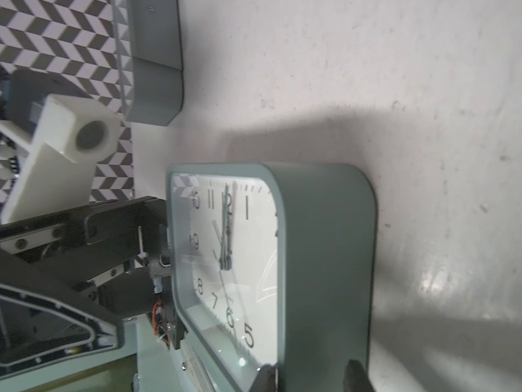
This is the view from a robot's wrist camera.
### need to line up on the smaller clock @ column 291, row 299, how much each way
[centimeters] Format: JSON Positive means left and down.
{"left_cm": -0.1, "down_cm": -2.6}

